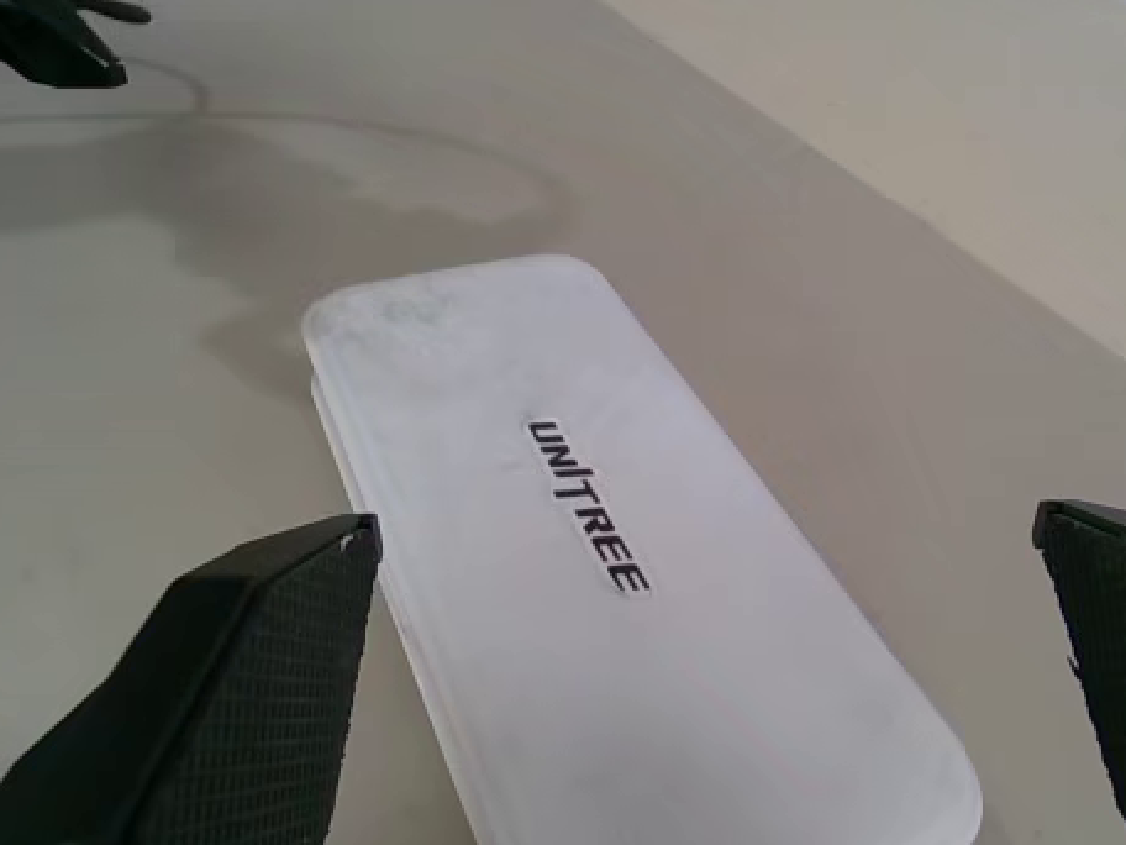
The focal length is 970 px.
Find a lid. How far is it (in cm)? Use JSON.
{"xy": [712, 784], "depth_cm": 17.4}
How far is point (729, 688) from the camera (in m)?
0.190
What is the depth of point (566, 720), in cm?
18.1
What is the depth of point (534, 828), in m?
0.166
